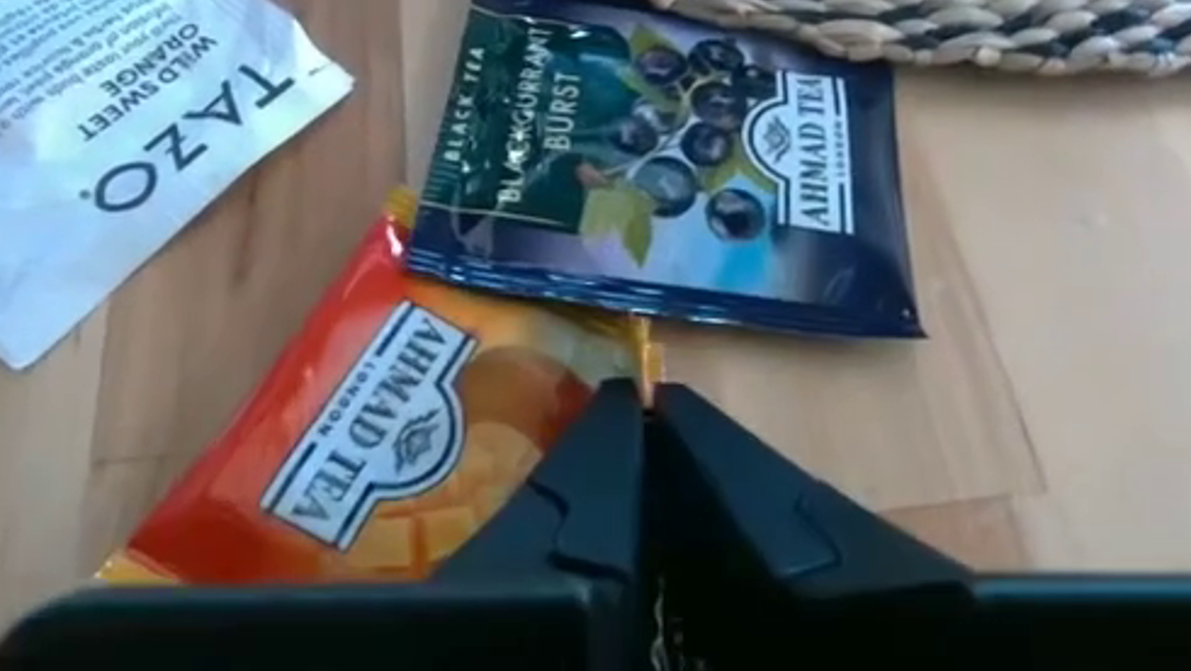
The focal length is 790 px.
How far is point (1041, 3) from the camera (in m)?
0.149
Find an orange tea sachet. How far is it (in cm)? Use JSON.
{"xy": [433, 378], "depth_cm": 10.6}
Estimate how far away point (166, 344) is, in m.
0.116
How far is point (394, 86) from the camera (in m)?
0.137
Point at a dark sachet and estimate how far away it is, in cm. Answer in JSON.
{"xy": [667, 178], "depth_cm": 12.1}
